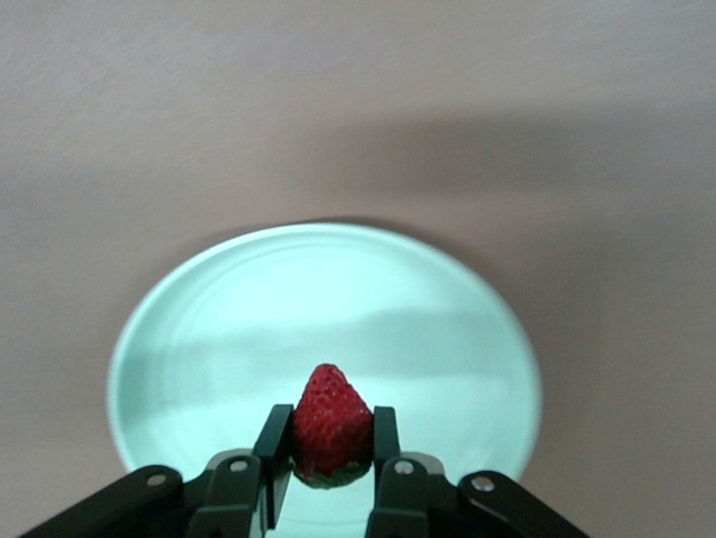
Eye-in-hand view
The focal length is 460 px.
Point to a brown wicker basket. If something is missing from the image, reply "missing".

missing

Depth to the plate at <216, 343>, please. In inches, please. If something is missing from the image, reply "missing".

About 8.7 in.

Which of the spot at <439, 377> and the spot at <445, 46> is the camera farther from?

The spot at <439, 377>.

